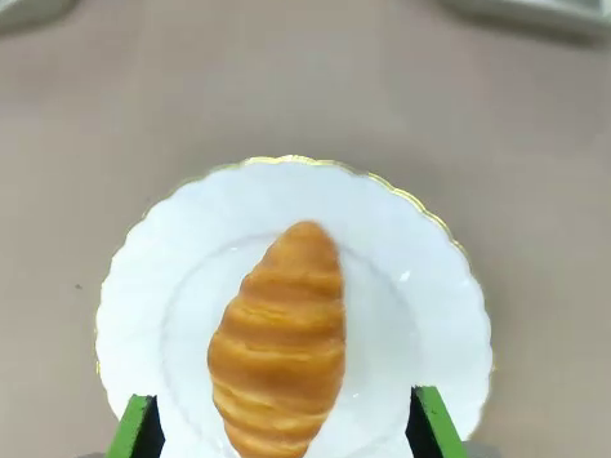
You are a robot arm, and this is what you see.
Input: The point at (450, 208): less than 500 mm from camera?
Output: Yep.
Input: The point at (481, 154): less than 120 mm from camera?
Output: Nope.
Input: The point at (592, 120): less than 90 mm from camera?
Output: Nope.
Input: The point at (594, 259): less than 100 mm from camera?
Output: Nope.
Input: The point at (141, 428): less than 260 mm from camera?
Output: Yep.
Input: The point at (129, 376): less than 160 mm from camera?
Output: Nope.
